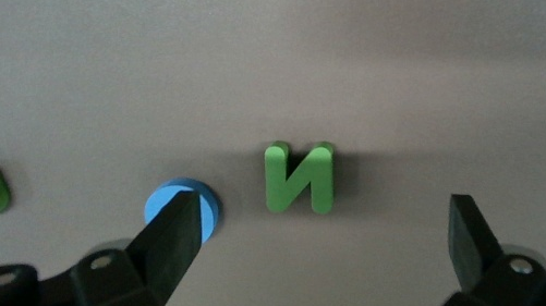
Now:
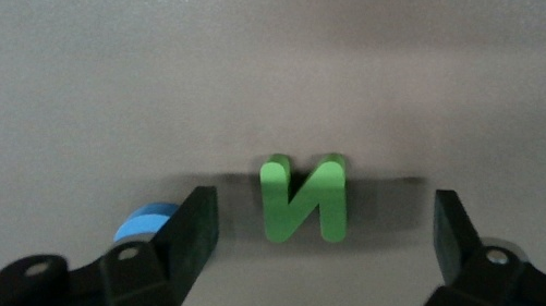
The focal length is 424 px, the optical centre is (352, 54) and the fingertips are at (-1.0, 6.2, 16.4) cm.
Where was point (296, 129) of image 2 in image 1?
[295, 120]
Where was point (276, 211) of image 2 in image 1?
[275, 187]
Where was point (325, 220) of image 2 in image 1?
[315, 196]
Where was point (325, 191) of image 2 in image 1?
[316, 172]
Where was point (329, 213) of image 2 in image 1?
[318, 191]
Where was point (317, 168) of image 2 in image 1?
[310, 152]
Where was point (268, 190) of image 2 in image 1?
[270, 168]
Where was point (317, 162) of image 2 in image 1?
[312, 147]
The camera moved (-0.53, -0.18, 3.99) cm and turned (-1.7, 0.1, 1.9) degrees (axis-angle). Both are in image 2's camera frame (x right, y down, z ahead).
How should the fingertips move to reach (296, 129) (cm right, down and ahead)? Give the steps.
Same point in image 1: (295, 120)
Lens distortion: small
Without the rotation = (295, 120) rotated by (1.7, -0.1, -1.9) degrees = (296, 109)
Parallax in y = 109 - 129 = -20 px
Pixels from centre = 109 - 54 = 55 px
Depth = (focal length * move down - pixels from centre * move ahead) / parallax = (424 * (-0.18) - 55 * 3.99) / (-20) = (-76.32 - 219.45) / (-20) = -295.77 / (-20) = 14.8 cm
Right of the camera = (x - centre x) * depth / focal length = (296 - 352) * 14.8 / 424 = -2.0 cm
Down from the camera = (y - centre y) * depth / focal length = (129 - 54) * 14.8 / 424 = 2.6 cm
Offset = (right, down, depth) - fingertips = (-2.0, 2.6, 14.8) - (-1.0, 6.2, 16.4) = (-1.0, -3.6, -1.6) cm
Between the fingers? no
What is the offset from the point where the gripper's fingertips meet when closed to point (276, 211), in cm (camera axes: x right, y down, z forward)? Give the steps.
Same point in image 1: (275, 187)
Lens distortion: small
Without the rotation = (275, 187) rotated by (1.7, -0.1, -1.9) degrees = (279, 176)
Parallax in y = 176 - 211 = -35 px
Pixels from centre = 176 - 54 = 122 px
Depth = (focal length * move down - pixels from centre * move ahead) / parallax = (424 * (-0.18) - 122 * 3.99) / (-35) = (-76.32 - 486.78) / (-35) = -563.1 / (-35) = 16.1 cm
Right of the camera = (x - centre x) * depth / focal length = (276 - 352) * 16.1 / 424 = -2.9 cm
Down from the camera = (y - centre y) * depth / focal length = (211 - 54) * 16.1 / 424 = 6.0 cm
Offset = (right, down, depth) - fingertips = (-2.9, 6.0, 16.1) - (-1.0, 6.2, 16.4) = (-1.9, -0.2, -0.3) cm
Between the fingers? yes
